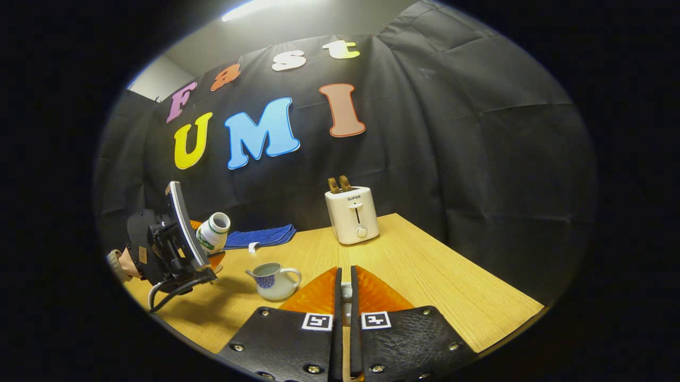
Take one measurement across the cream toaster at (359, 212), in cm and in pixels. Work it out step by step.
Real span: about 12.3 cm
Opposite edges: (330, 220), (375, 209)
Span in the image = sqrt((375 - 330)^2 + (220 - 209)^2) = 46 px
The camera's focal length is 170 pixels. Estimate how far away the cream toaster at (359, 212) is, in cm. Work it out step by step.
Depth = focal length * real span / span in the image = 170 * 12.3 / 46 = 45.5 cm
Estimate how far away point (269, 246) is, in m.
0.53
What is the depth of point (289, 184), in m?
0.66
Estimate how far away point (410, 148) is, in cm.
62.7
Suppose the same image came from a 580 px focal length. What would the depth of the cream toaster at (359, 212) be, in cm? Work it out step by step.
Depth = focal length * real span / span in the image = 580 * 12.3 / 46 = 155.1 cm
